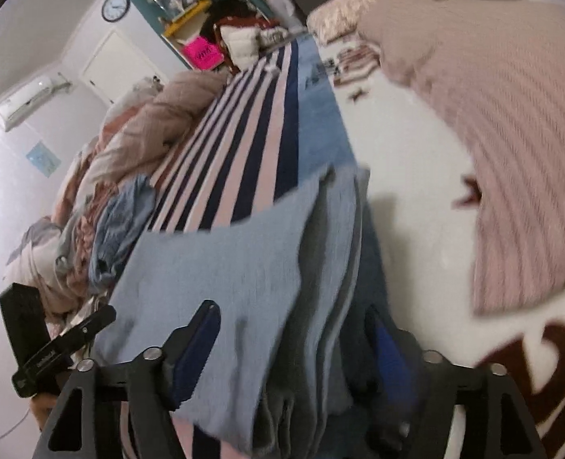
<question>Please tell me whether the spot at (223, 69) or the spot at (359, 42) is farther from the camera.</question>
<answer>the spot at (223, 69)</answer>
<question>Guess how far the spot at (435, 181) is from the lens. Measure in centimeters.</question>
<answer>16.5cm</answer>
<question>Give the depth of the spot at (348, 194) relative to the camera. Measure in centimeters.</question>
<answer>14.9cm</answer>
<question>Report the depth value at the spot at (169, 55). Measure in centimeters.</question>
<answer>222.4cm</answer>
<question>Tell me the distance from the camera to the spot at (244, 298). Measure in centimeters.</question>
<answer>15.0cm</answer>
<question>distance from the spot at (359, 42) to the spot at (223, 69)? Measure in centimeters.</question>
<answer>233.3cm</answer>
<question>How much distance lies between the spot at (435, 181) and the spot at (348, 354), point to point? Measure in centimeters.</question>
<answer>14.3cm</answer>
